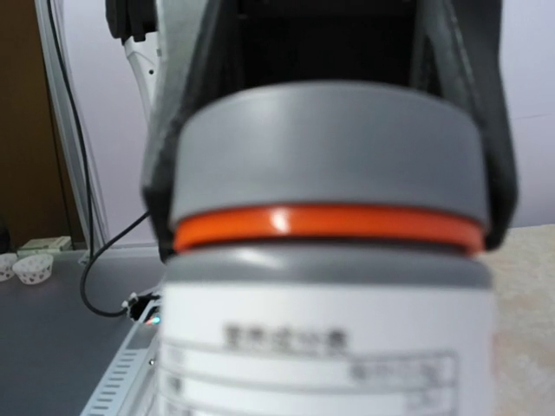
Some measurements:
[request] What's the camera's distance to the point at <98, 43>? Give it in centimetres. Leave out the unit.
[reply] 70.9
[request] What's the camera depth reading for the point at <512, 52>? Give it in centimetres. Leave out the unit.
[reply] 63.8
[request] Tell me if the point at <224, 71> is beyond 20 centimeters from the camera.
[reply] no
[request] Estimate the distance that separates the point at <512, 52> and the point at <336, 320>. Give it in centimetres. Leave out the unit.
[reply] 75.0
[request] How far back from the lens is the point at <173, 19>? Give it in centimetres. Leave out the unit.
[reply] 9.1
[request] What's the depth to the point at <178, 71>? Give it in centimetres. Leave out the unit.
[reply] 8.2
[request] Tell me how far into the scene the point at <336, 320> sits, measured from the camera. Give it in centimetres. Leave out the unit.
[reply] 4.6
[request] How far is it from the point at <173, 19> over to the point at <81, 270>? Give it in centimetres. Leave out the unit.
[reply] 70.5
